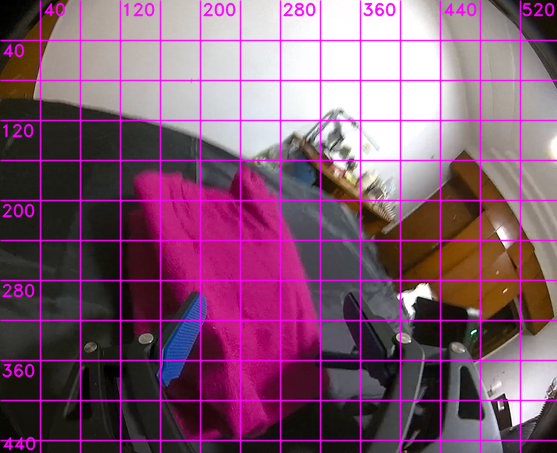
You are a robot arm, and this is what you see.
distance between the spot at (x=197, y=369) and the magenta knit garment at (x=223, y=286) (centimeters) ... 7.3
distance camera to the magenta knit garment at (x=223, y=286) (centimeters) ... 17.2
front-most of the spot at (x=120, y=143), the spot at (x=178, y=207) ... spot at (x=178, y=207)
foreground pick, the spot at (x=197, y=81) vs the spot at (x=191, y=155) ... spot at (x=191, y=155)
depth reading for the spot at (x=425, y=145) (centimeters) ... 213.5
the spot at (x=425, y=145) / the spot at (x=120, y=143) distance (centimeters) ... 314.7
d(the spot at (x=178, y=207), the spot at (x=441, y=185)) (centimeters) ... 463.5
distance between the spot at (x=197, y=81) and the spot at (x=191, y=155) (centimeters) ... 115.2
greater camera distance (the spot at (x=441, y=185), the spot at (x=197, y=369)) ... spot at (x=441, y=185)
